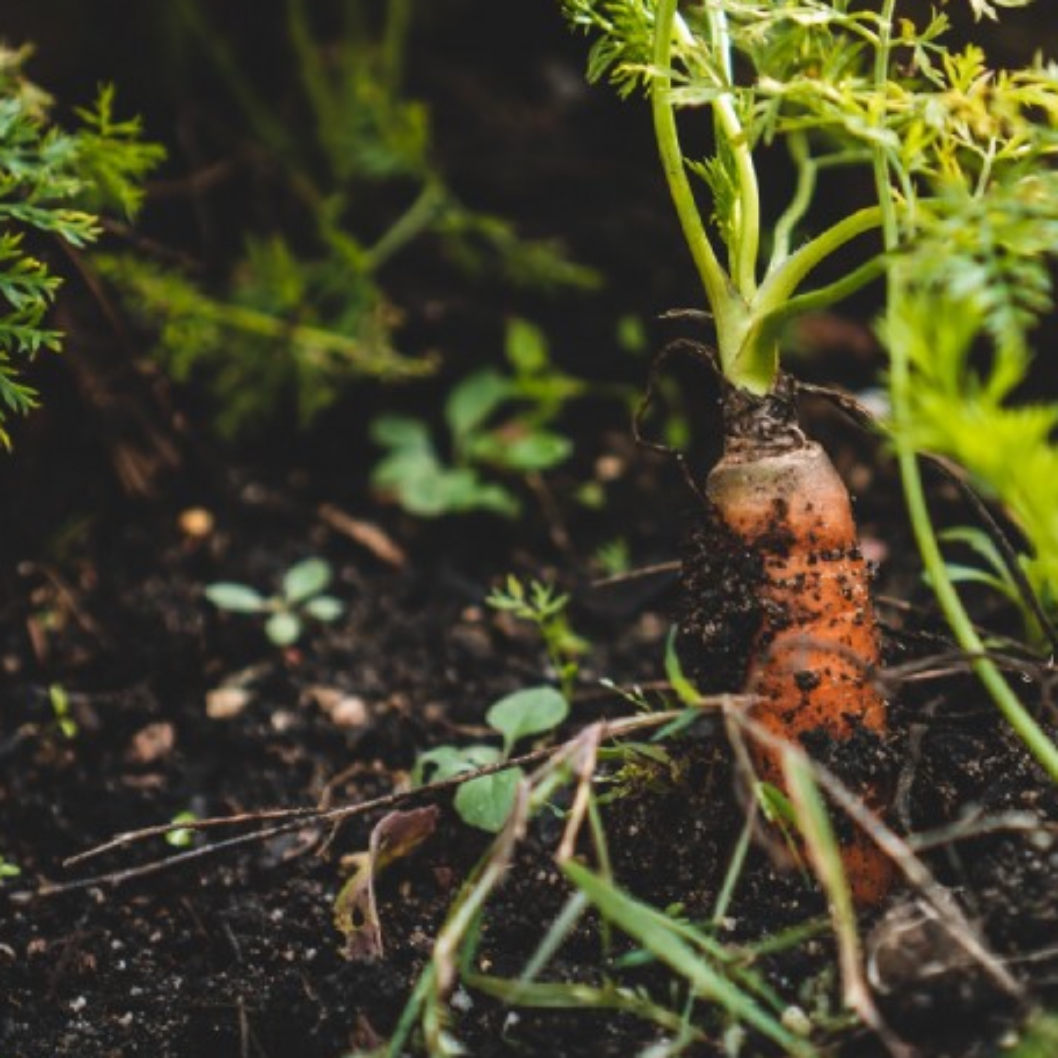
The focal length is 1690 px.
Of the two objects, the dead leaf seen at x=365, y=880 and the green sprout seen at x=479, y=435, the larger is the green sprout.
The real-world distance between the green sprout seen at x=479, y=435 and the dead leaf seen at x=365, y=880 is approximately 17 centimetres.
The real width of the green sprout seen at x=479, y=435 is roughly 3 centimetres.
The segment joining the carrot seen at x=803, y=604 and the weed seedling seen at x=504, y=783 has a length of 7 centimetres.
